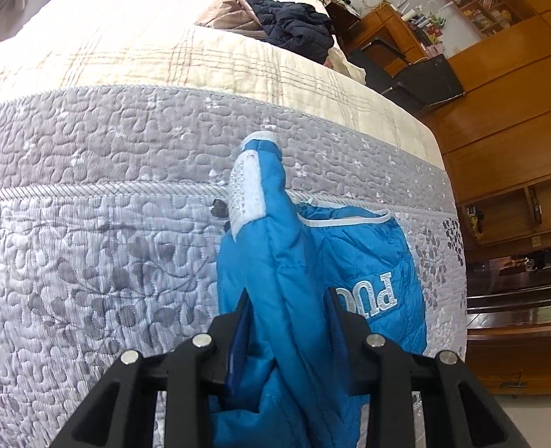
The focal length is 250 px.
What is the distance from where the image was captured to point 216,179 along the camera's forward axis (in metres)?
0.30

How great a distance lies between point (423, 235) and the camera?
1.704ft

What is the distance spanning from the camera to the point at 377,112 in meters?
0.54

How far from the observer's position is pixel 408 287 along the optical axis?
361 mm

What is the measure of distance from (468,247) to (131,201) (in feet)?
6.86

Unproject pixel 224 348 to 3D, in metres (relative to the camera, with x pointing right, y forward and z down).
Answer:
(-0.018, 0.074, 0.041)

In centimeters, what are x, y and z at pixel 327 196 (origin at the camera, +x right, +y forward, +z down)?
(8.3, 39.0, -4.5)

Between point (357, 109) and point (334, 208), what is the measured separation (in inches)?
11.13

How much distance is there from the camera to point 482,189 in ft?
3.71

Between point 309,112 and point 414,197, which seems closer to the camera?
point 309,112

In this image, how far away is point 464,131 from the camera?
119.8 centimetres

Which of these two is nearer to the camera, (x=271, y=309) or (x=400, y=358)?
(x=400, y=358)

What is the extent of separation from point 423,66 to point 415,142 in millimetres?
1340

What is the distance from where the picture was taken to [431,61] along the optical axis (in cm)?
125.7

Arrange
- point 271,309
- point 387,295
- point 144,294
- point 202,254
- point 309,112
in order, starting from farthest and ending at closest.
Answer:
point 309,112, point 387,295, point 202,254, point 144,294, point 271,309

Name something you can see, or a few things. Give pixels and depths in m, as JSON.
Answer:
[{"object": "blue jacket", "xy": [272, 292], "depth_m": 0.099}, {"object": "grey quilt", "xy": [88, 252], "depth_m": 0.213}]

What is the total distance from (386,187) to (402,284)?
0.22m

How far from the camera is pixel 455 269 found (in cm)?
58.5
